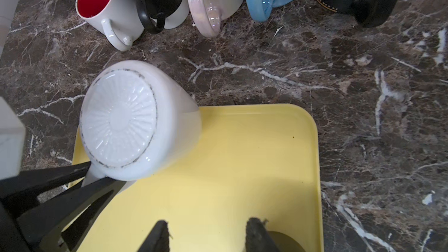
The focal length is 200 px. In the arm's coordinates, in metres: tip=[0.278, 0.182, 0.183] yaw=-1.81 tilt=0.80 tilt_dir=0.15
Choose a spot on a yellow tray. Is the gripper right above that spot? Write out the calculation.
Yellow tray: pixel (249, 172)
Where the gripper would land: (255, 193)
Gap right in the image ≈ -0.007 m
Gap up in the image ≈ 0.024 m
Image right, in the arm's axes = (cos(yaw), sin(yaw)) = (cos(-1.81), sin(-1.81)) = (-0.237, -0.972)
Image up, in the arm's axes = (-sin(yaw), cos(yaw)) = (0.972, -0.237)
Move = gap right × image right + gap up × image up = -0.007 × (-0.237, -0.972) + 0.024 × (0.972, -0.237) = (0.025, 0.001) m
Goal = tip + move = (0.278, 0.182) + (0.025, 0.001) = (0.303, 0.183) m
Length of the move = √(0.025² + 0.001²) = 0.025 m
Lined up (within 0.02 m)? 0.025 ≥ 0.02, so no
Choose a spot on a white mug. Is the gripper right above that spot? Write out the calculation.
White mug: pixel (141, 126)
Where the gripper would land: (255, 193)
Gap right in the image ≈ -0.061 m
Gap up in the image ≈ 0.056 m
Image right, in the arm's axes = (cos(yaw), sin(yaw)) = (cos(-1.81), sin(-1.81)) = (-0.237, -0.972)
Image up, in the arm's axes = (-sin(yaw), cos(yaw)) = (0.972, -0.237)
Move = gap right × image right + gap up × image up = -0.061 × (-0.237, -0.972) + 0.056 × (0.972, -0.237) = (0.069, 0.046) m
Goal = tip + move = (0.278, 0.182) + (0.069, 0.046) = (0.347, 0.228) m
Length of the move = √(0.069² + 0.046²) = 0.083 m
Lined up (within 0.02 m)? 0.083 ≥ 0.02, so no
